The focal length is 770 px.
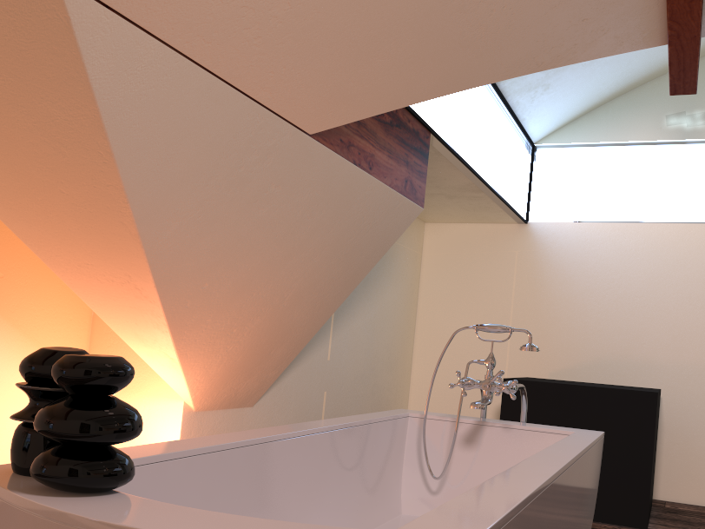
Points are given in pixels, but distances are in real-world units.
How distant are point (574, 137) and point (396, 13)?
404 centimetres

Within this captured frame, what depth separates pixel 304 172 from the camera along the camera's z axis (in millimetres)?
2612

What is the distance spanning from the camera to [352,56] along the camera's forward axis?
2.18m

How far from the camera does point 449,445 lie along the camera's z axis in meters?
2.87

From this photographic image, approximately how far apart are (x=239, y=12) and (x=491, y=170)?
10.8ft

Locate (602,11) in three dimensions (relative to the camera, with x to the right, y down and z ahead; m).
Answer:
(0.79, -0.79, 2.48)

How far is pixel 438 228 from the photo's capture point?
6102mm

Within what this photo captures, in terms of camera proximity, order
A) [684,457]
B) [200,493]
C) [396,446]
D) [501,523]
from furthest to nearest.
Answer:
[684,457], [396,446], [200,493], [501,523]

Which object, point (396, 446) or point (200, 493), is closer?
point (200, 493)

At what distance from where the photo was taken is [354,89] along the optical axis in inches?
92.5

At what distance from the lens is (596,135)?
18.9 feet

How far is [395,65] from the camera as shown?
7.61ft

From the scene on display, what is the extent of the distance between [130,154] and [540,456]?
1295mm

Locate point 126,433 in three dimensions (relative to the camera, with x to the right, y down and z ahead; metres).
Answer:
(-0.33, 0.25, 1.11)

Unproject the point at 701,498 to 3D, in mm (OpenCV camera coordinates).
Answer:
(2362, 1577, 5120)

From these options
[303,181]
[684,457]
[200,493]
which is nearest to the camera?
[200,493]

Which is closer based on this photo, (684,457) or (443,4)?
(443,4)

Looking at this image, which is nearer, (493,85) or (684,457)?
(493,85)

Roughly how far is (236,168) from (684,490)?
168 inches

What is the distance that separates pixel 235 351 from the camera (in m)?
3.19

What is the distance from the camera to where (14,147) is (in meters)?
2.01

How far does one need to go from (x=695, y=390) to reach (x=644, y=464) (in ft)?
3.97

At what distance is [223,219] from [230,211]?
0.11ft
